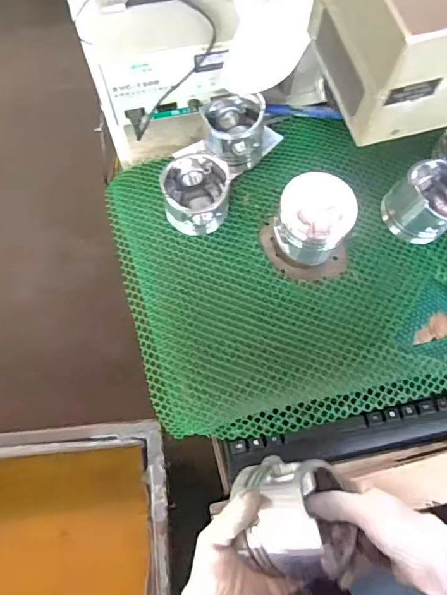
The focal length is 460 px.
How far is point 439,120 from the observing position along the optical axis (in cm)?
31.8

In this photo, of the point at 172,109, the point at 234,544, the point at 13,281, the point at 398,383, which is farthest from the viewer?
the point at 13,281

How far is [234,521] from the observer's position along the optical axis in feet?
1.386

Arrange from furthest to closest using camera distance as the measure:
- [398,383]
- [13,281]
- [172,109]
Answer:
[13,281] > [172,109] > [398,383]

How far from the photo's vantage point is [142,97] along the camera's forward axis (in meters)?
0.670

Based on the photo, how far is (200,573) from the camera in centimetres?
42.2

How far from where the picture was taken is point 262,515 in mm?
425

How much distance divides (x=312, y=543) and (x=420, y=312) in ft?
1.144

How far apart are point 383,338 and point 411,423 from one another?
0.139m

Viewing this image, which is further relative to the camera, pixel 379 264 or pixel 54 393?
pixel 54 393

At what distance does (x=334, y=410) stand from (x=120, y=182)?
0.444m

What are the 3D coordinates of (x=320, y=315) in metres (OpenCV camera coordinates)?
(0.126, 0.022, 0.627)

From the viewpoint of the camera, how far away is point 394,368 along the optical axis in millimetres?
620

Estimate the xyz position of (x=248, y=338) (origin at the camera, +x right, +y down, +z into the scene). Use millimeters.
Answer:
(32, 52, 620)

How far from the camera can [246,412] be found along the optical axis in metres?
0.600

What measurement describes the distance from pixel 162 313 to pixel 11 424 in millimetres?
1131

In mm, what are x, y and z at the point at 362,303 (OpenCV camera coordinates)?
(182, 6, 632)

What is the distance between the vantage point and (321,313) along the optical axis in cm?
62.8

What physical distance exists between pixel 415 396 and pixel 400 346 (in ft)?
0.208

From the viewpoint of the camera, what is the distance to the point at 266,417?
0.603 meters

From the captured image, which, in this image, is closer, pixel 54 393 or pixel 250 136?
pixel 250 136

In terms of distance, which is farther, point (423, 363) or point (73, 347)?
point (73, 347)

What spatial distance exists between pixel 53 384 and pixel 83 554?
70.0cm
